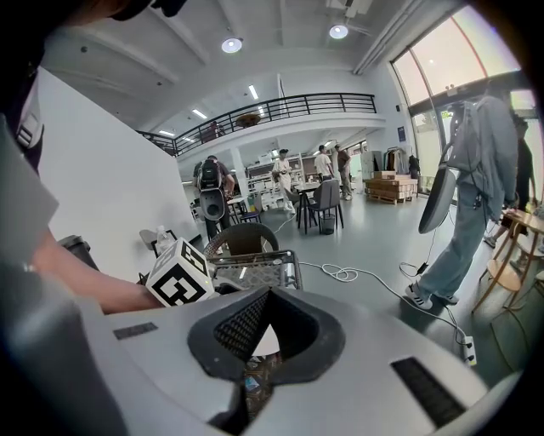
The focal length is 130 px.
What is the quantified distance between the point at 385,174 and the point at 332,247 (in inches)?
112.51

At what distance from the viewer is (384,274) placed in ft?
2.96

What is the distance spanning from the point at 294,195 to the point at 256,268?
1858 mm

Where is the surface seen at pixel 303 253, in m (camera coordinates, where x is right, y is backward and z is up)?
(0.392, -1.559, -0.385)

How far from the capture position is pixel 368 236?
5.047 ft

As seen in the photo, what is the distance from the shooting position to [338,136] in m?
4.60

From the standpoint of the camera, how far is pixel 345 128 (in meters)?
3.36

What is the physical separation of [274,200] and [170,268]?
4474mm

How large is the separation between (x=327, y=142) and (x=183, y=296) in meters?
6.63

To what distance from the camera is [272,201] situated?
14.874 feet

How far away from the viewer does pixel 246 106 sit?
323.7 centimetres

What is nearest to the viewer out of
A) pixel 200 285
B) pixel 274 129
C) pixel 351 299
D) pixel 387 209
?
pixel 200 285

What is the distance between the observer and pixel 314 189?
1.80m

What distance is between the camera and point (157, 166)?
1822mm

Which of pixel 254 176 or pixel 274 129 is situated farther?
pixel 254 176

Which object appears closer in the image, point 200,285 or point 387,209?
point 200,285

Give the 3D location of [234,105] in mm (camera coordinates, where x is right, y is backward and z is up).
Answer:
(-1709, -4569, 5362)
